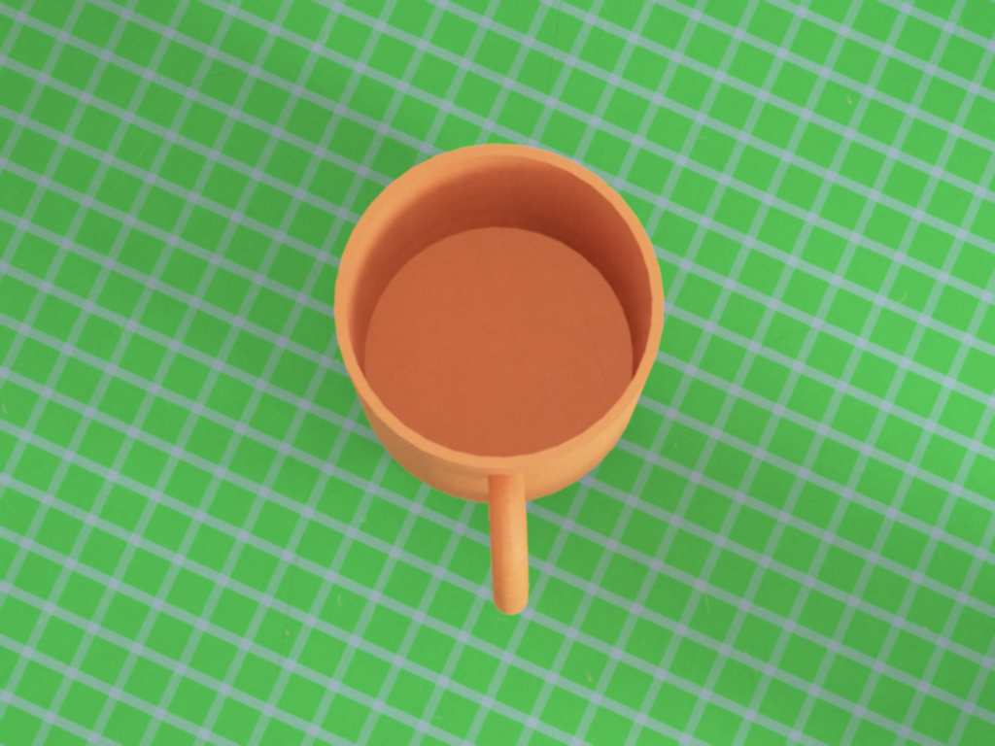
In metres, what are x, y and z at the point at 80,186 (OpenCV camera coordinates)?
(-0.131, -0.058, 0.819)

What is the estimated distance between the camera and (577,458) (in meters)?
0.733

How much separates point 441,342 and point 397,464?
0.132ft

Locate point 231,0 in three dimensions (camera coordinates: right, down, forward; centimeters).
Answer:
(-8.4, -11.8, 82.8)

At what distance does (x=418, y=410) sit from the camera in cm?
80.6

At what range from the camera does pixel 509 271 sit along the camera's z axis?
812 mm

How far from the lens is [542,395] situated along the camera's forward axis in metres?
0.806

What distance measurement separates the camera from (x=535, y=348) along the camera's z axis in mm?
808

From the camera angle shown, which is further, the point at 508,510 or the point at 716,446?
the point at 716,446

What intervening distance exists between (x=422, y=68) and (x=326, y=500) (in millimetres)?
140

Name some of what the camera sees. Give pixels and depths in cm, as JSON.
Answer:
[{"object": "mug", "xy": [498, 329], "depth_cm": 80.9}]

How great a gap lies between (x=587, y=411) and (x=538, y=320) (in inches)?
1.27

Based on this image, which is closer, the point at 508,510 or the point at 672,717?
the point at 508,510

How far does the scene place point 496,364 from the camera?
0.808 m

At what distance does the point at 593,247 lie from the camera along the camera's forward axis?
78.5cm

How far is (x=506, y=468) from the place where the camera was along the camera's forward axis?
701 mm

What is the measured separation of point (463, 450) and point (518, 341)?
1.49 inches
